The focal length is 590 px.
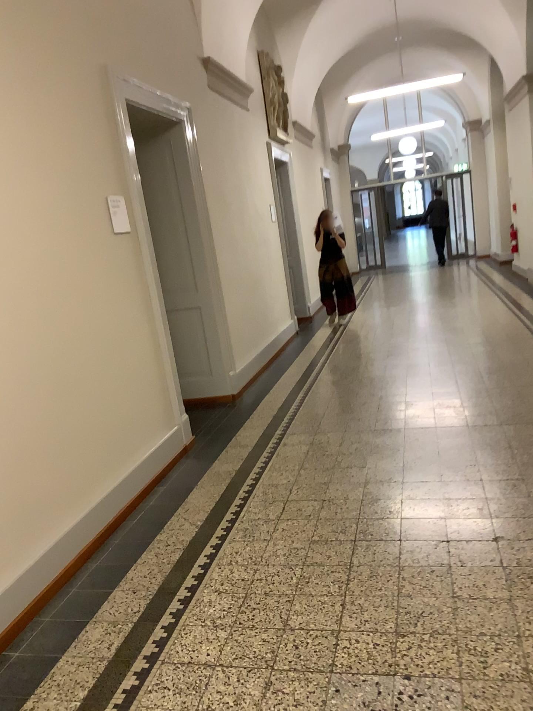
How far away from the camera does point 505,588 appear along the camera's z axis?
2.20 m

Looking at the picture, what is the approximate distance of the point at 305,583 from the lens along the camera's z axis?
2.40m

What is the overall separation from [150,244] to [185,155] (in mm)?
1283

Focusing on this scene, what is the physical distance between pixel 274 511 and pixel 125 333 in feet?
4.52

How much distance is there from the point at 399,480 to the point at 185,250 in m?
2.71

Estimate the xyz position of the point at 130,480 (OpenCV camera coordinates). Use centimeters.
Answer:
(-77, 72, 334)

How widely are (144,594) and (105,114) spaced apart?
2698 mm

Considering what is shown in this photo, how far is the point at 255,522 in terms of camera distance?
297cm

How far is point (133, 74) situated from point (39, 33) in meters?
1.02

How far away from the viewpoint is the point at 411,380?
493 cm

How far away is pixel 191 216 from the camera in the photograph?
4.90m

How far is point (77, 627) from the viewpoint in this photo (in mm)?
2332

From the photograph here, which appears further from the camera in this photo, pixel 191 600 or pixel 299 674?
pixel 191 600

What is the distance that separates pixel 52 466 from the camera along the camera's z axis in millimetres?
2746

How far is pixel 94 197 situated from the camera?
3.33 meters

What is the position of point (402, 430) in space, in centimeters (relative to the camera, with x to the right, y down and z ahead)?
(90, 51, 392)

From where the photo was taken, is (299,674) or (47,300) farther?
(47,300)

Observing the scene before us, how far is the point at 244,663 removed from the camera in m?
2.01

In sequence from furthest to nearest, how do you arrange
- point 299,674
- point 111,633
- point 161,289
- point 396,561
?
point 161,289 > point 396,561 > point 111,633 > point 299,674

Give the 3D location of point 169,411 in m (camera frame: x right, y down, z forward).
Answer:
(-0.67, 0.39, 4.02)

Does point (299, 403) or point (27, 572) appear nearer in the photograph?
point (27, 572)

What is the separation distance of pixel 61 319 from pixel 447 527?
2.07 m

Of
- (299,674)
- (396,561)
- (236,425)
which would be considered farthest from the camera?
(236,425)
